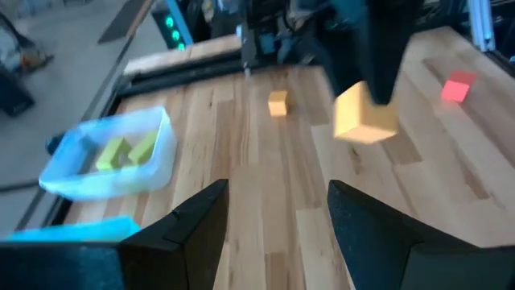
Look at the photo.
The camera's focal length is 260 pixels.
The Euclidean distance from the gripper fingertips to the teal bin at x=115, y=229 is 11.4 in.
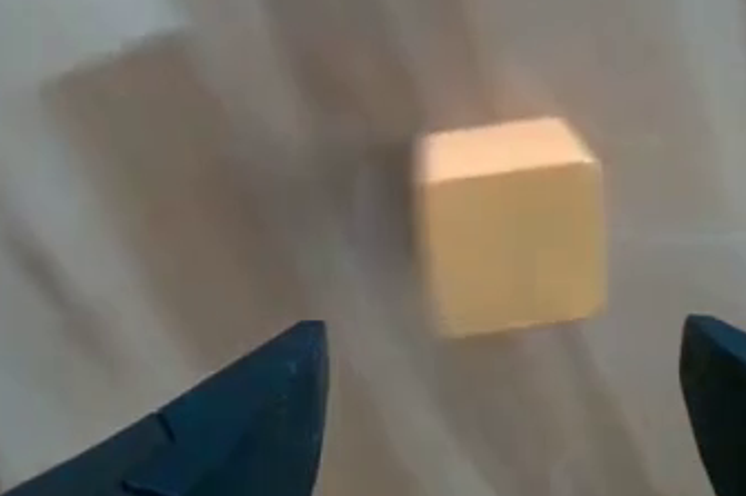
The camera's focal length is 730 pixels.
The Euclidean distance from the gripper fingertips to the orange block is 1.1 in.
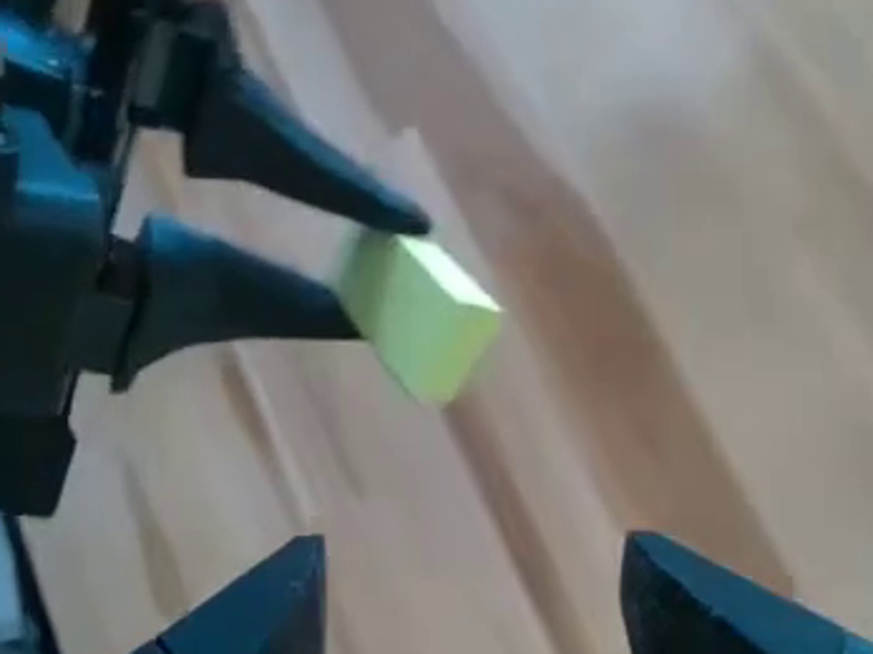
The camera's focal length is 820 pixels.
The Euclidean distance from the gripper fingertips to the light green bar block is 4.6 in.
